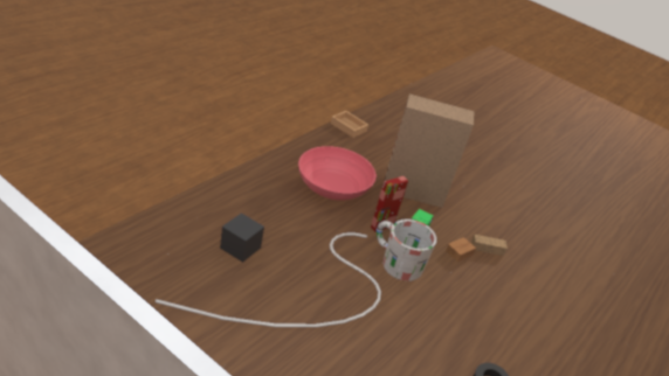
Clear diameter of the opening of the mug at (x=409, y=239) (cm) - 7 centimetres
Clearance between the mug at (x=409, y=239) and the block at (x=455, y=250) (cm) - 7 centimetres
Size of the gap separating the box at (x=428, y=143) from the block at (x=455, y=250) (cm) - 11 centimetres
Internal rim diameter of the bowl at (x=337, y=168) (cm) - 15 centimetres
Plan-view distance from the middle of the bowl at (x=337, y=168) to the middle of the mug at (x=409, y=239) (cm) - 24 centimetres
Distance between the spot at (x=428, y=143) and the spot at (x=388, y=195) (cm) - 15 centimetres
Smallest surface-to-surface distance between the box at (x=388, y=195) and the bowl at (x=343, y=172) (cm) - 5 centimetres
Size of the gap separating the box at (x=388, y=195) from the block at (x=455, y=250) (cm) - 11 centimetres
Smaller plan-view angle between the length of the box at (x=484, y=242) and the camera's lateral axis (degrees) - 5°
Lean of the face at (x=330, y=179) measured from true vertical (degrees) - 90°
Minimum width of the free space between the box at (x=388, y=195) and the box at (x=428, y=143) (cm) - 9 centimetres
